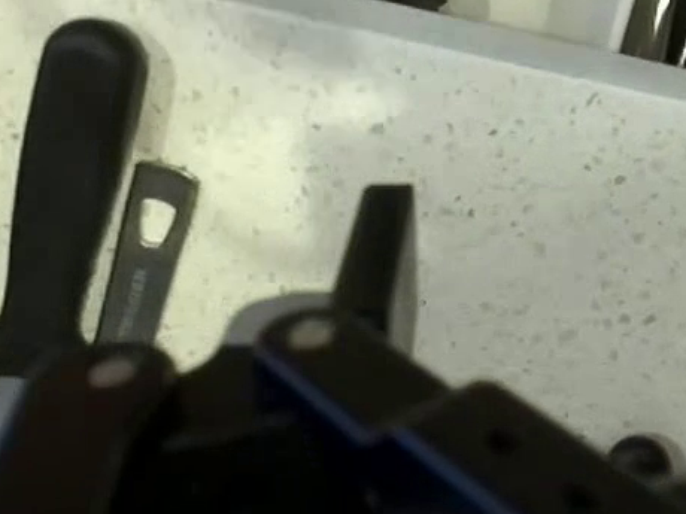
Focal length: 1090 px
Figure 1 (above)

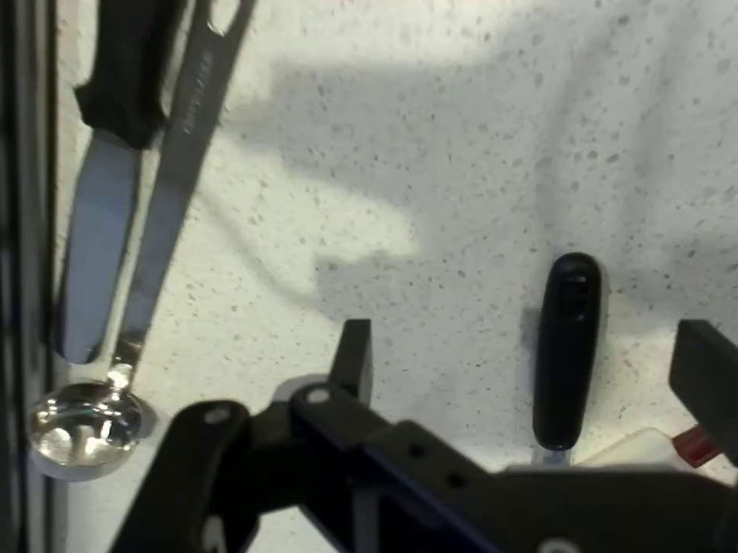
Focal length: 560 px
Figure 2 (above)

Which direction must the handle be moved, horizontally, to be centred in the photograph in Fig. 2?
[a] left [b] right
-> [a] left
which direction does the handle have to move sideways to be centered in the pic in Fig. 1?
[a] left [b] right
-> [b] right
